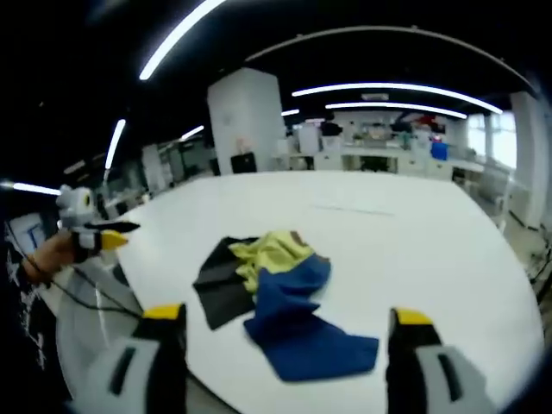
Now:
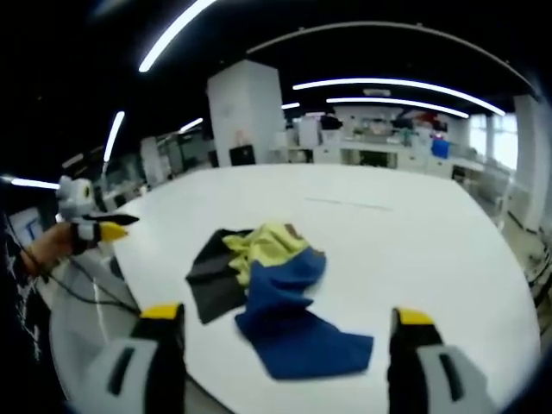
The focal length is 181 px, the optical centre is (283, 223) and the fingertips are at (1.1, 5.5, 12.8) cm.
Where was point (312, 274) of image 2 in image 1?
[317, 279]
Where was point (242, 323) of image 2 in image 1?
[251, 328]
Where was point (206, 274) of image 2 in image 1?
[213, 281]
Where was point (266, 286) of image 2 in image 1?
[273, 292]
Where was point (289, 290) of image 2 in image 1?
[296, 295]
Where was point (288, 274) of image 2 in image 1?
[294, 280]
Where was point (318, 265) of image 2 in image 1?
[323, 271]
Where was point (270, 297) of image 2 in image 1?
[278, 303]
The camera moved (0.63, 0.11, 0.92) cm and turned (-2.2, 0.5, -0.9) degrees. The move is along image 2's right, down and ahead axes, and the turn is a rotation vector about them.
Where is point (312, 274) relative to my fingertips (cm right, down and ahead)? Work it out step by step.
Match in image 1: (317, 279)
Lens distortion: small
Corrected for the turn = (317, 279) rotated by (2.2, -0.5, 0.9) degrees = (314, 272)
Shift in x = 314 - 312 = 2 px, too small to triangulate
Depth ≈ 28.6 cm
Right of the camera ≈ 4.7 cm
Down from the camera ≈ 8.2 cm
Offset = (right, down, depth) - fingertips = (4.7, 8.2, 28.6) - (1.1, 5.5, 12.8) = (3.6, 2.7, 15.8) cm
Is that point where the fingertips would close? no
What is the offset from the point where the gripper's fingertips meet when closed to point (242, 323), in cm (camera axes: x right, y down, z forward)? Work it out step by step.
Match in image 1: (251, 328)
Lens distortion: too large to triangulate
Depth ≈ 21.7 cm
Right of the camera ≈ -5.6 cm
Down from the camera ≈ 13.6 cm
Offset = (right, down, depth) - fingertips = (-5.6, 13.6, 21.7) - (1.1, 5.5, 12.8) = (-6.7, 8.1, 8.9) cm
Is that point where the fingertips would close? no
